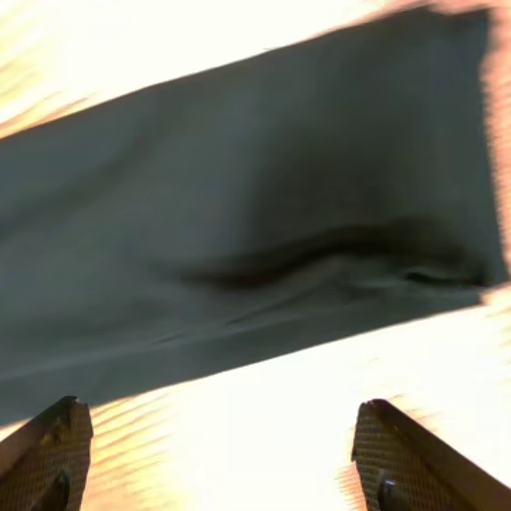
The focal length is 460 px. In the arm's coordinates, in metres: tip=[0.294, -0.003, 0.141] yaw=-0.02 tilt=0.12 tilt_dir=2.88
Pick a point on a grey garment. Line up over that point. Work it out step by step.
Grey garment: pixel (243, 217)
Going straight down, the gripper lands at: (258, 208)
Offset right in the image ≈ -0.007 m
Offset up in the image ≈ -0.005 m
Image right, in the arm's axes = (cos(yaw), sin(yaw)) = (cos(-0.02), sin(-0.02)) = (1.000, -0.020)
Image up, in the arm's axes = (-sin(yaw), cos(yaw)) = (0.020, 1.000)
Move = offset right · image right + offset up · image up = -0.007 · (1.000, -0.020) + (-0.005) · (0.020, 1.000) = (-0.007, -0.005) m
Target = tip + move = (0.294, -0.003) + (-0.007, -0.005) = (0.287, -0.008) m
Distance to move = √((-0.007)² + (-0.005)²) = 0.009 m
Lined up before moving (within 0.02 m)? 0.009 < 0.02, so yes
